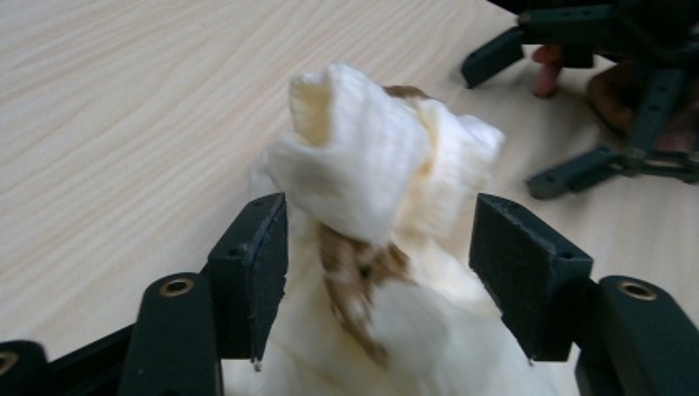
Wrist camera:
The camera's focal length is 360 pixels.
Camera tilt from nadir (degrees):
34 deg
